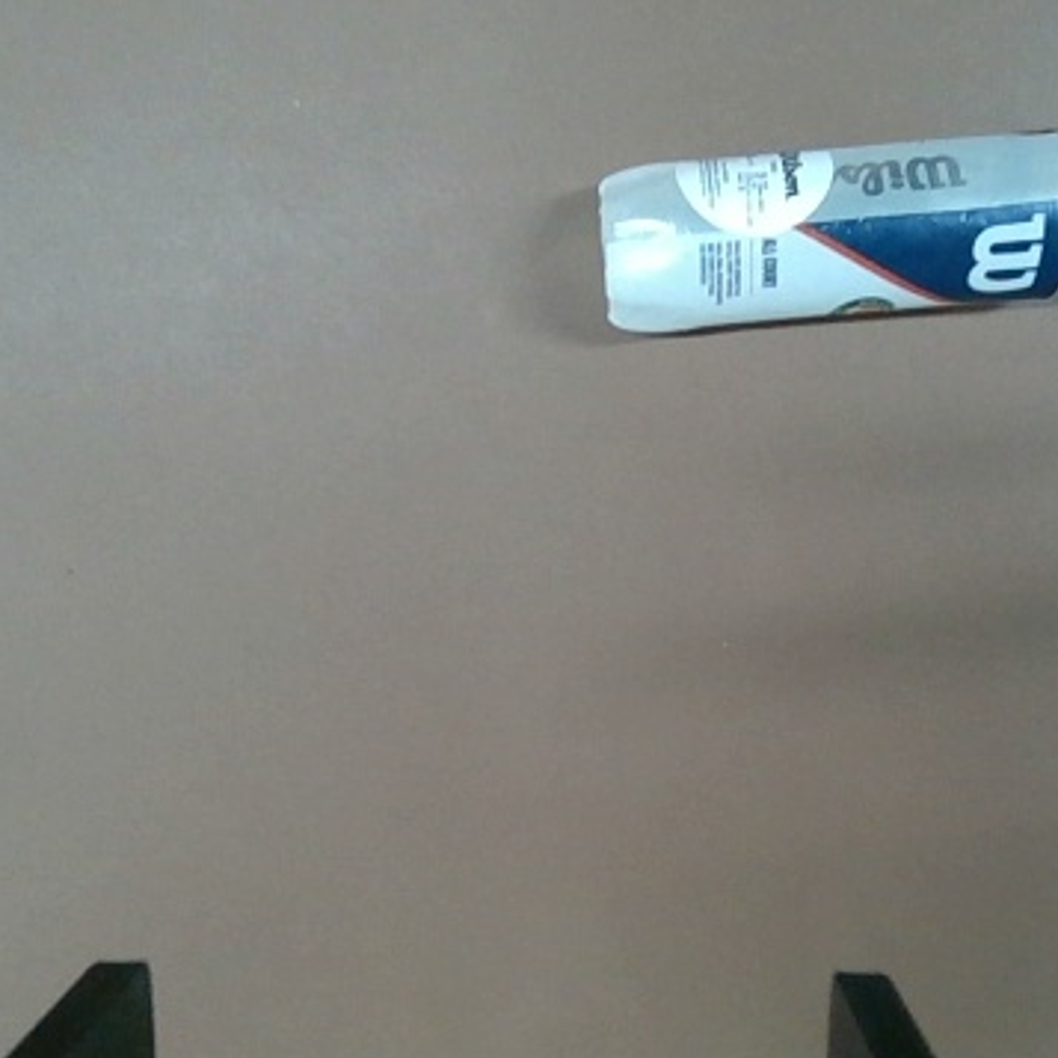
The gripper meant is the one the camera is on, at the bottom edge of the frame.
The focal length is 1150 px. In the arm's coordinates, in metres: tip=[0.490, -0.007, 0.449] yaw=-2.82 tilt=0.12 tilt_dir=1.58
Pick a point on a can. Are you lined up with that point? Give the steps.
Can: at (961, 220)
Going straight down, the gripper lands at: (577, 548)
Gap right in the image ≈ 0.172 m
Gap up in the image ≈ 0.153 m
Image right, in the arm's axes = (cos(yaw), sin(yaw)) = (cos(-2.82), sin(-2.82)) = (-0.949, -0.316)
Image up, in the arm's axes = (-sin(yaw), cos(yaw)) = (0.316, -0.949)
Move = gap right × image right + gap up × image up = 0.172 × (-0.949, -0.316) + 0.153 × (0.316, -0.949) = (-0.115, -0.200) m
Target = tip + move = (0.490, -0.007) + (-0.115, -0.200) = (0.375, -0.207) m
Length of the move = √((-0.115)² + (-0.200)²) = 0.231 m
Lined up (within 0.02 m)? 0.231 ≥ 0.02, so no
